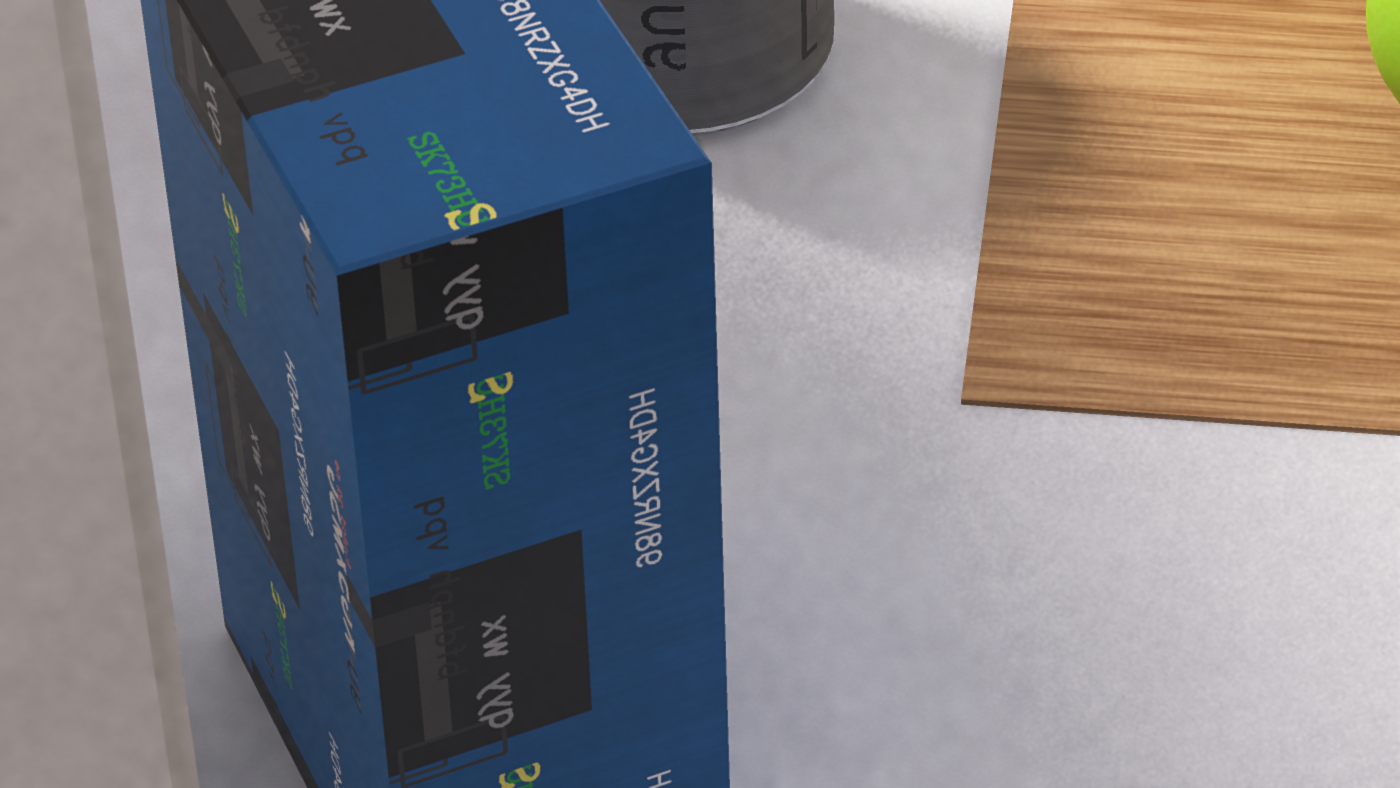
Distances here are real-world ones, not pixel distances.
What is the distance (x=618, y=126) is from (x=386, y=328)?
4.8cm

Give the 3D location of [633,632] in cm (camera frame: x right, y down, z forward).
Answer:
(-1.1, 3.9, 75.2)

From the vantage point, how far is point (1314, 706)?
0.831 meters

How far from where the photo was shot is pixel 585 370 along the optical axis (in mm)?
710

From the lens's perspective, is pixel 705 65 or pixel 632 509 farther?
pixel 705 65

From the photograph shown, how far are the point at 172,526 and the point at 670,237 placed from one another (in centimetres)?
20.4

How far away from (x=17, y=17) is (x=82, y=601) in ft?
0.266

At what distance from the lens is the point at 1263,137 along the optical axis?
94.7cm

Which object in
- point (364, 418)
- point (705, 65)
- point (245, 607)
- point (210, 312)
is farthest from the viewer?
point (705, 65)

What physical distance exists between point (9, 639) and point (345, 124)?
205mm

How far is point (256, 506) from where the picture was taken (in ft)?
2.584

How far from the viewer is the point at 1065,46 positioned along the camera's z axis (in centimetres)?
97.0

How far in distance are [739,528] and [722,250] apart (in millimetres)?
80

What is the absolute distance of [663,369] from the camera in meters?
0.716

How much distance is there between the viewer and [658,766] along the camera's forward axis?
2.547 feet

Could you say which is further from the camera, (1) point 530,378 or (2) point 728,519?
(2) point 728,519

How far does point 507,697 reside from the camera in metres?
0.750

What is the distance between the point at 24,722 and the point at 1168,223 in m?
0.450

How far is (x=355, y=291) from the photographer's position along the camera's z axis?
2.229ft

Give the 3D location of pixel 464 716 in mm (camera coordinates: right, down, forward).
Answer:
(-38, 52, 748)

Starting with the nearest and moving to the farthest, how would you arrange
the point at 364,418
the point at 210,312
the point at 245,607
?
1. the point at 364,418
2. the point at 210,312
3. the point at 245,607

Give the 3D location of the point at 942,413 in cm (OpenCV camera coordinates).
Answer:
(4.7, 0.4, 89.0)
